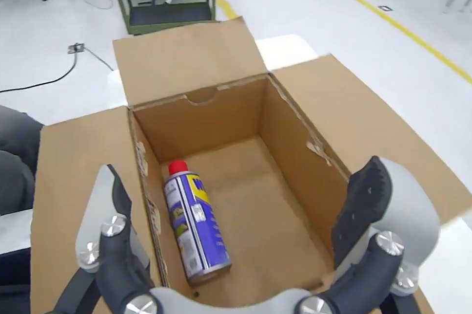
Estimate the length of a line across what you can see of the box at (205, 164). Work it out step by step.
Real size: about 49.2 cm
Edges: (36, 177), (430, 148)
Apparent size = sqrt((430 - 36)^2 + (177 - 148)^2) = 395 px
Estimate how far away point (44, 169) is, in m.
0.271
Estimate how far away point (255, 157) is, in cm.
47.7
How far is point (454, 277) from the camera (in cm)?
35.4
